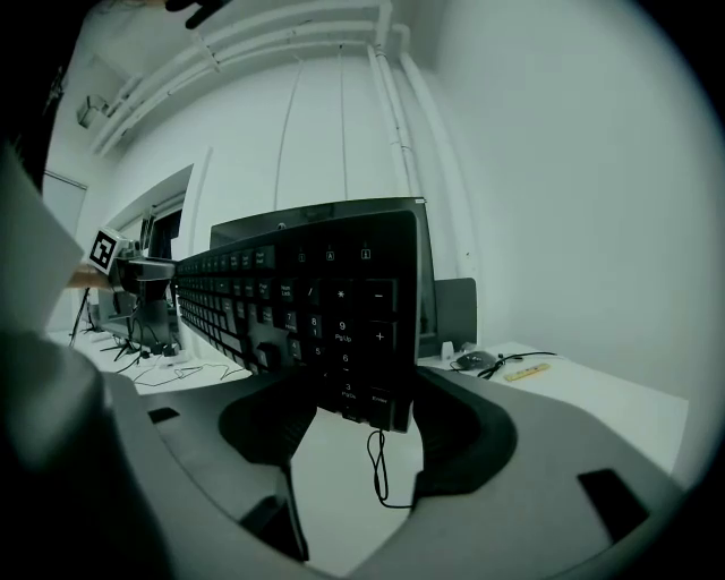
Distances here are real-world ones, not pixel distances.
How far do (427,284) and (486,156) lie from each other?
0.721 metres

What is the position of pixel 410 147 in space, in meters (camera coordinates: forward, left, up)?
(0.601, -0.201, 0.583)

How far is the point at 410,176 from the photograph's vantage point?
57.6cm

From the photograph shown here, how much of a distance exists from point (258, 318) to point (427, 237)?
39.6 centimetres

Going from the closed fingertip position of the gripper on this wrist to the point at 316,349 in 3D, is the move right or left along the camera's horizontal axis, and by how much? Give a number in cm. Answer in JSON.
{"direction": "left", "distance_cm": 1.9}

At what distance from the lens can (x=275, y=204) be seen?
0.650 metres

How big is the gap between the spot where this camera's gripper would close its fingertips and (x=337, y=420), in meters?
0.274

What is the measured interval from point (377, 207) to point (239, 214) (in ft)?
2.127

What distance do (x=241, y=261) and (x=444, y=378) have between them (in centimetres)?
14.2

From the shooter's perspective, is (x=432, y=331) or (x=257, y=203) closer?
(x=432, y=331)

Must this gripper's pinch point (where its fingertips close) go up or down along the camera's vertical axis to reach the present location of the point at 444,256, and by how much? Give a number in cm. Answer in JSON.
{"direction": "up", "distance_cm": 16.4}

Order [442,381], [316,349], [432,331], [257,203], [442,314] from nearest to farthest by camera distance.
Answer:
[442,381] → [316,349] → [432,331] → [442,314] → [257,203]

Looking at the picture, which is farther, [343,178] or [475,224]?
[343,178]

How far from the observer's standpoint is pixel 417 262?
0.241ft

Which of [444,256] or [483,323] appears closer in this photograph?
[483,323]

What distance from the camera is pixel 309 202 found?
655 millimetres

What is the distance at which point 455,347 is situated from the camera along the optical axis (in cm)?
50.3

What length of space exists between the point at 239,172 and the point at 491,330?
131.9cm

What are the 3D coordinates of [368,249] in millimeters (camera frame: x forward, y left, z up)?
(80, -3, 17)

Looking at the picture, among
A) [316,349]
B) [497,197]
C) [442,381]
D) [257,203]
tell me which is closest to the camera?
[442,381]

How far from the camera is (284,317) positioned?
98 mm

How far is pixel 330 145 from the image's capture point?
0.668 metres

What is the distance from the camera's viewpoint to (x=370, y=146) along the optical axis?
0.674 m

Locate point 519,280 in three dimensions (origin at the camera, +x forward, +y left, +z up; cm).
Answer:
(53.3, -60.7, 1.9)

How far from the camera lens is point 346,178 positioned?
66.4 cm

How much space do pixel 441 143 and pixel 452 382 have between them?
0.913 m

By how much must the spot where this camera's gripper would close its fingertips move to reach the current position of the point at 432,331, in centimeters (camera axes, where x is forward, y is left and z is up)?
(28.5, -17.4, -5.9)
